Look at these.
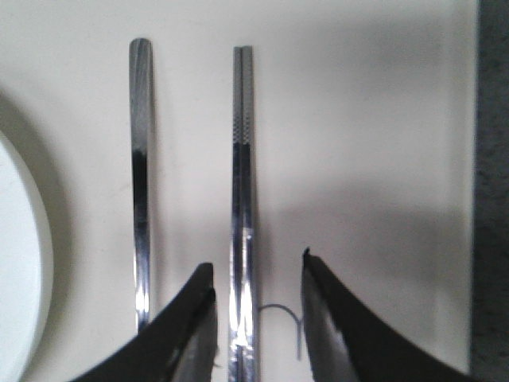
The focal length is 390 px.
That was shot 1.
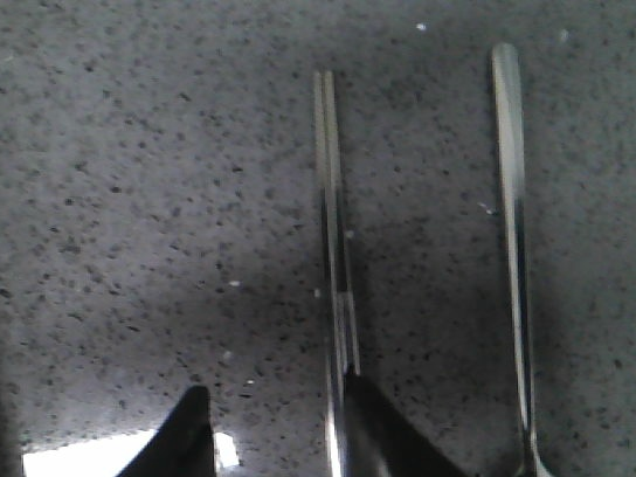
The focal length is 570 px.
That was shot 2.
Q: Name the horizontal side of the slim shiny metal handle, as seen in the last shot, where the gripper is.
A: left
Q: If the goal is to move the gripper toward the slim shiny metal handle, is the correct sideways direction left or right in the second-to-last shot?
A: left
